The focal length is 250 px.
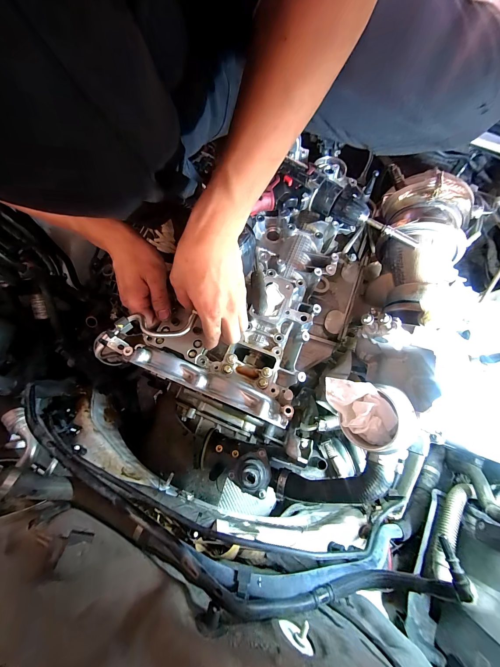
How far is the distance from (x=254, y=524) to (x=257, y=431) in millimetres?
156

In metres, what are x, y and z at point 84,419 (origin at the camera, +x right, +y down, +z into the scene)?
(-0.307, 0.159, 0.465)

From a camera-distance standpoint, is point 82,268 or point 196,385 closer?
point 196,385

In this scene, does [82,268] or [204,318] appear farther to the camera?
[82,268]

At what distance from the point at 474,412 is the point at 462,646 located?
0.334 metres

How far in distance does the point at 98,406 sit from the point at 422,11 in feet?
2.422

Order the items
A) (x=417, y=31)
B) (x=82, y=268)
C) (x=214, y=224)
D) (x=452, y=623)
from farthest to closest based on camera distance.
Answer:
(x=82, y=268)
(x=452, y=623)
(x=417, y=31)
(x=214, y=224)

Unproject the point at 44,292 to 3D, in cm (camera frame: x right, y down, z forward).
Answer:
(-34.4, -6.9, 42.1)

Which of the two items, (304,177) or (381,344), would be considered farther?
(304,177)

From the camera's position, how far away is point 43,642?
18.5 centimetres

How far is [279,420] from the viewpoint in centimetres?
29.3

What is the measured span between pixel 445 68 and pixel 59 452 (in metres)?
0.629

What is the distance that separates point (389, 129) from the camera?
307mm

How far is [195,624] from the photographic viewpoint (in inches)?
8.92

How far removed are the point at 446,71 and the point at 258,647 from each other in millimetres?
581

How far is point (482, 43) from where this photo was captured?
9.85 inches

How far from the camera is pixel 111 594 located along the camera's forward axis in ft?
0.803

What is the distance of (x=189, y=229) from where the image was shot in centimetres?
24.2

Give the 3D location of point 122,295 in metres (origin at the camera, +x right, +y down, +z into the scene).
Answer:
(-0.159, -0.048, 0.313)

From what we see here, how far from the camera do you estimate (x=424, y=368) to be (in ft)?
0.925

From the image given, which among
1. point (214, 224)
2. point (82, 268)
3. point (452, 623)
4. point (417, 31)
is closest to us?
point (214, 224)

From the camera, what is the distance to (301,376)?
1.120 feet

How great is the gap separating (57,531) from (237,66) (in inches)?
21.94
